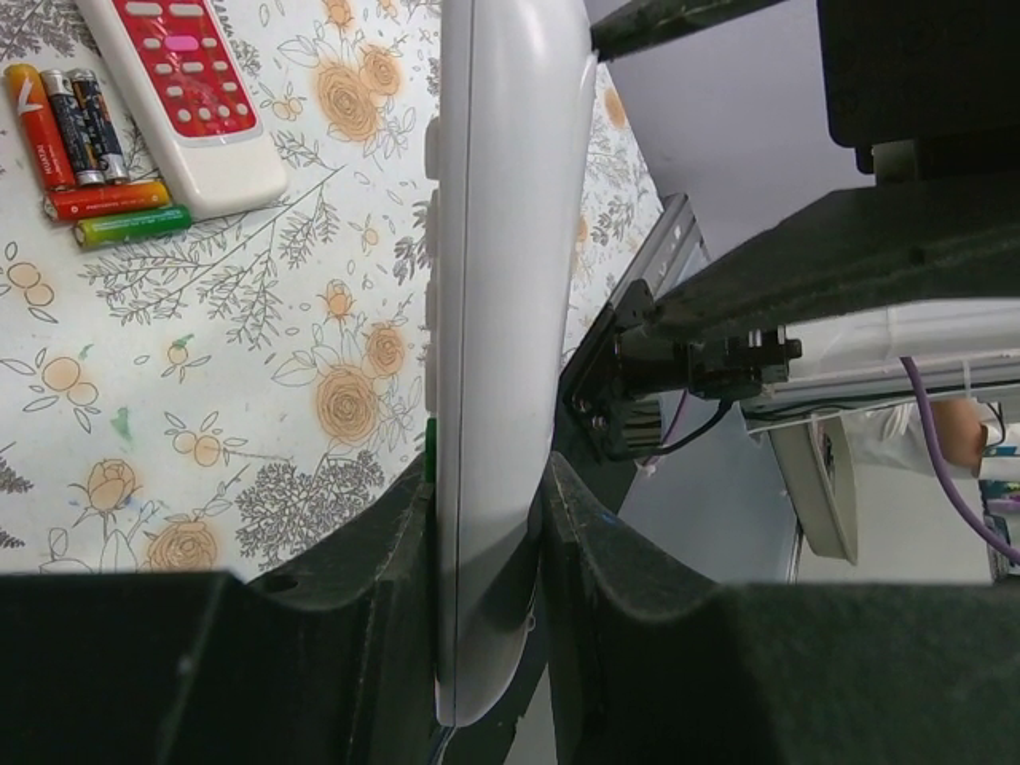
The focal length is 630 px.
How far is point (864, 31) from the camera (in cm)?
13.2
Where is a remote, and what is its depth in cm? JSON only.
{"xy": [168, 54], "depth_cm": 25.4}
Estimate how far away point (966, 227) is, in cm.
9.9
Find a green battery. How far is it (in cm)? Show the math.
Position in the image: (115, 230)
Edges: (75, 235), (190, 218)
Apparent span = √((190 - 75)² + (235 - 218)²) = 116 px
True span ≈ 4.3 cm
Depth = focal length · true span / apparent span = 630 · 4.3 / 116 = 23.4 cm
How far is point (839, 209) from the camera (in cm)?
12.6
